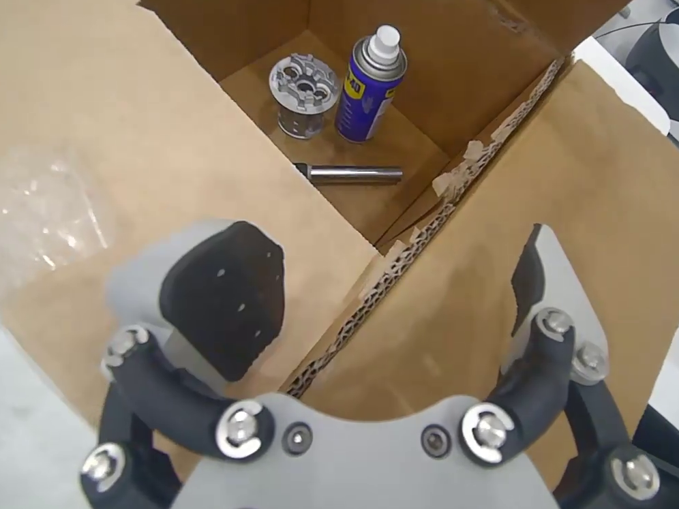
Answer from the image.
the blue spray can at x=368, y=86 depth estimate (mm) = 256
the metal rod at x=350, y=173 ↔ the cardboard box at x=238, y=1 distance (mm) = 177
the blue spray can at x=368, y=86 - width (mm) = 41
